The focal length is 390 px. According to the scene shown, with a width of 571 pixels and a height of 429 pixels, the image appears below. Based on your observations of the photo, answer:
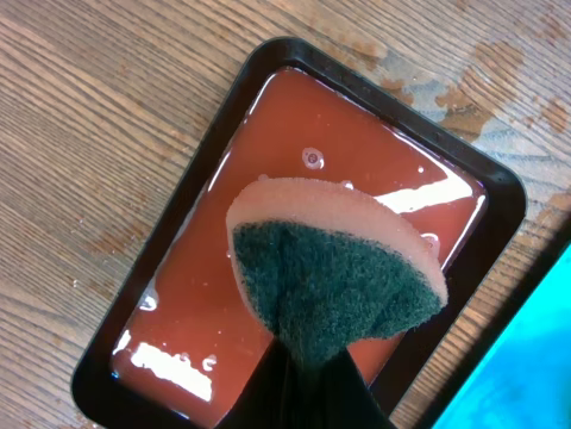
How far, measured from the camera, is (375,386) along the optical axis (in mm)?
270

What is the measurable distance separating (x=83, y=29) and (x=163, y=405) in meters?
0.270

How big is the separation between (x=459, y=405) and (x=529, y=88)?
22.8cm

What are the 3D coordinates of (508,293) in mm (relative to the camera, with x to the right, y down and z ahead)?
(159, 56, 266)

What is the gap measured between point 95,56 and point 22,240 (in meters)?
0.140

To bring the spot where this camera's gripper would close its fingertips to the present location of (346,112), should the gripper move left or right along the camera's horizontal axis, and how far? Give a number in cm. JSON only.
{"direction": "right", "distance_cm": 3.7}

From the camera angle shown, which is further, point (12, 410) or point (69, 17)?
point (12, 410)

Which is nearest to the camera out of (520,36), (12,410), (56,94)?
(520,36)

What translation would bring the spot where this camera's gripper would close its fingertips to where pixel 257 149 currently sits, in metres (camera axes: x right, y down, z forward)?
(-0.023, -0.078, 0.170)

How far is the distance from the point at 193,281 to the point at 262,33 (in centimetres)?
17.7

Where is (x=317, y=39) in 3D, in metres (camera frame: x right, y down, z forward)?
(0.021, -0.117, 0.259)

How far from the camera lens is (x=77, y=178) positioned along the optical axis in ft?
0.910

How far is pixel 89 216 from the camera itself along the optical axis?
0.918ft

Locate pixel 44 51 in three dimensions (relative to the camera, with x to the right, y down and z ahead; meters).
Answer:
(-0.164, -0.111, 0.270)

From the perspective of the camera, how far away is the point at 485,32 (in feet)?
0.817

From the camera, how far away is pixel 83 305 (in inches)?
11.32

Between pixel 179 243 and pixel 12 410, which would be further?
pixel 12 410

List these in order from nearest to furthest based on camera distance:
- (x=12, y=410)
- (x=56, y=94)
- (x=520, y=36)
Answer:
(x=520, y=36) < (x=56, y=94) < (x=12, y=410)

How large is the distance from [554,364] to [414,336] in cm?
10.9

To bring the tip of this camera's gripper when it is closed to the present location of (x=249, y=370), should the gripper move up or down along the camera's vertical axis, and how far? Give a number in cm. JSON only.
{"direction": "down", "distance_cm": 7.9}

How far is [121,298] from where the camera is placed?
10.35 inches

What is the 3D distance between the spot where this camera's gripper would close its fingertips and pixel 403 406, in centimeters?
23.1

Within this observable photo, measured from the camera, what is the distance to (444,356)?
0.274 meters

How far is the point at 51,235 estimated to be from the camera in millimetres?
283

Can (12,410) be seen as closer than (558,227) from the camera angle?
No

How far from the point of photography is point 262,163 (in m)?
0.266
